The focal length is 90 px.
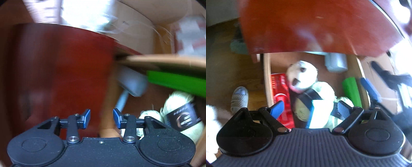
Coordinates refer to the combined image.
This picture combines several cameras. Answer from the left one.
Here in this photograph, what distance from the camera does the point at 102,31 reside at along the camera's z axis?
39.9 cm

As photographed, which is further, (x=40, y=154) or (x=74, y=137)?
(x=74, y=137)

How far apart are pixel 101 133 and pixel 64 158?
0.312 m

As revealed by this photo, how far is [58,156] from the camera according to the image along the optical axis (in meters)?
0.038

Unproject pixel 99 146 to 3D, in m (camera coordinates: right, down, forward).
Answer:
(0.001, 0.034, 0.050)

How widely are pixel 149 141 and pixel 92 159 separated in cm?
3.6

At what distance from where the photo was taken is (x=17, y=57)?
0.416 feet

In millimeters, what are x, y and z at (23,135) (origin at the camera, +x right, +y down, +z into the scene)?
(-54, 34, 48)

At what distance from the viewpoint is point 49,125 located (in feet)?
0.253

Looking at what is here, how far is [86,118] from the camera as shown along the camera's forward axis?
102 millimetres

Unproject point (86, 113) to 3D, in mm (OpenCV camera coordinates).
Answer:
(-13, 29, 111)

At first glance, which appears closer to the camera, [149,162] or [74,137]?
[149,162]

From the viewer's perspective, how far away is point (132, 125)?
75mm

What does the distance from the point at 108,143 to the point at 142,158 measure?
23mm

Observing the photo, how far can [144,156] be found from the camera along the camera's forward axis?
38 millimetres

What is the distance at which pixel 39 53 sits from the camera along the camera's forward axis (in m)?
0.147

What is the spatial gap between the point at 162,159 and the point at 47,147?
2.56 inches

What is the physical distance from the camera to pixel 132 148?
0.046 meters
